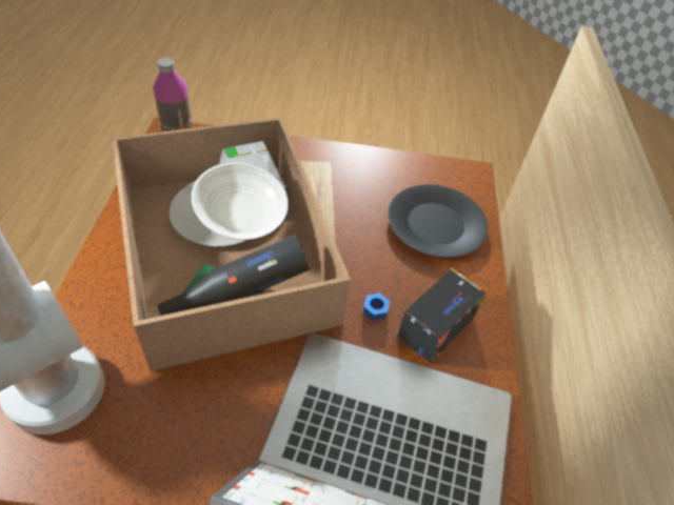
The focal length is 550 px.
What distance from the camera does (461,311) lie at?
0.83 m

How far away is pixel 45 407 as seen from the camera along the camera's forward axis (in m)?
0.73

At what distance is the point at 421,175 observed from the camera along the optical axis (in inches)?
45.17

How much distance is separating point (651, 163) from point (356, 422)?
2219 millimetres

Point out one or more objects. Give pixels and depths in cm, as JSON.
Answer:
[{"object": "nut", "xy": [374, 312], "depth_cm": 88.5}, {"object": "plate", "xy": [437, 220], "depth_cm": 105.8}, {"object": "bottle", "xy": [242, 277], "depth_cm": 81.4}]

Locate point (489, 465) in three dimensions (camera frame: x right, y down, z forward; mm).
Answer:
(207, 290, 745)

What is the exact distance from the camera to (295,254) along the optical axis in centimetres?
81.7

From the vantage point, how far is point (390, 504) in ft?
2.31

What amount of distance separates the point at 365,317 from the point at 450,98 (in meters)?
1.97

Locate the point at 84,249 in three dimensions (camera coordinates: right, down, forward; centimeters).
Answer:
(-43.0, -0.5, 95.0)

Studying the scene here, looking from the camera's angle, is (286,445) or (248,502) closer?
(248,502)

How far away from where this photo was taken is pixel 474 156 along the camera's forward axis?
234.1 cm

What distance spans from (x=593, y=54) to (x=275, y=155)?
1.947ft

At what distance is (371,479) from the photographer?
721 mm

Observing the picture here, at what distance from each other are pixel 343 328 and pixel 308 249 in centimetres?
17.3

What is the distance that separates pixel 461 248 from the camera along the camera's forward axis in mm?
1001

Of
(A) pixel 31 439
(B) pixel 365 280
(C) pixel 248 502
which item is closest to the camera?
(C) pixel 248 502

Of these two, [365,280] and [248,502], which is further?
[365,280]
